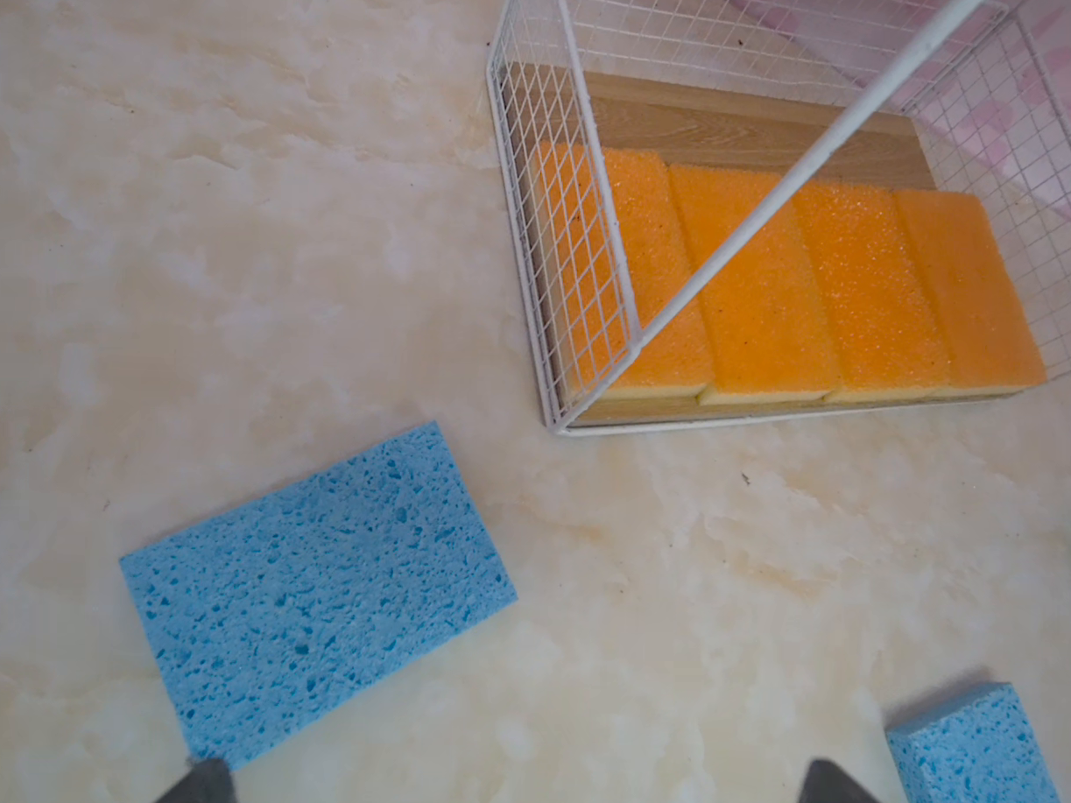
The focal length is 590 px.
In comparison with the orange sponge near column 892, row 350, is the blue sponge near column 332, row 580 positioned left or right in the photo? left
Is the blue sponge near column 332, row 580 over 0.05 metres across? Yes
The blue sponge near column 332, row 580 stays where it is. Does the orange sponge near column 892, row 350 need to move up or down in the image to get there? down
